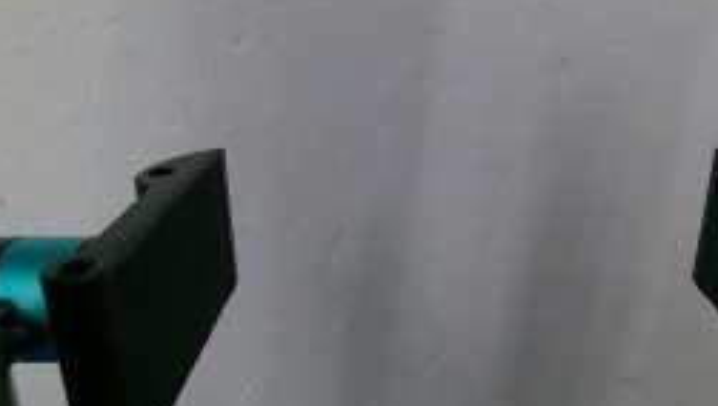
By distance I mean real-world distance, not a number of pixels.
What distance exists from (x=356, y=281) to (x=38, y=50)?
0.102m

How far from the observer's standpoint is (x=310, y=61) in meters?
0.154

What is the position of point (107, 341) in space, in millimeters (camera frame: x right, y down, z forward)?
(-28, 15, 72)

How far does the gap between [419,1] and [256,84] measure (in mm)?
46

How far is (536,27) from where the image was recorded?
14.1 centimetres

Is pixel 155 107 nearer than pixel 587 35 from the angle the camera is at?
No

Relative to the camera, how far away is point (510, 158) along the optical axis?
5.89 inches

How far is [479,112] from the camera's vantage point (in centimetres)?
14.9

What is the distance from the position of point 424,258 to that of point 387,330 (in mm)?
22

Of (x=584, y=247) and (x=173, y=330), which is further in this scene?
(x=584, y=247)

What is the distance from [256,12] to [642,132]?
9.8 centimetres

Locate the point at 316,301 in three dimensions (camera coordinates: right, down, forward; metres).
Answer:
(-0.011, 0.026, 0.168)

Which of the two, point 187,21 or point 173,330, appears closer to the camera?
point 173,330

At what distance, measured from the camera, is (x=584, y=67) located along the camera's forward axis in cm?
14.1

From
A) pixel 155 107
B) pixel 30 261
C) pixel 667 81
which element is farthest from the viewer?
pixel 155 107

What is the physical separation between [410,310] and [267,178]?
0.050 meters

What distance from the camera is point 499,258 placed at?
156mm

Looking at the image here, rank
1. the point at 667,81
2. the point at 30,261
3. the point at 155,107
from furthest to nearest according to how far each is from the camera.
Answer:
the point at 155,107 → the point at 667,81 → the point at 30,261

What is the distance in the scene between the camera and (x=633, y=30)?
137 millimetres

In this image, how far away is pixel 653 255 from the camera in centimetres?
14.8

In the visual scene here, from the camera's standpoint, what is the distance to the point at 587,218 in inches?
5.87

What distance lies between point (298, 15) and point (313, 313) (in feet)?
0.253

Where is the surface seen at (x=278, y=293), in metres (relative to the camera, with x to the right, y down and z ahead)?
(-0.021, 0.024, 0.169)
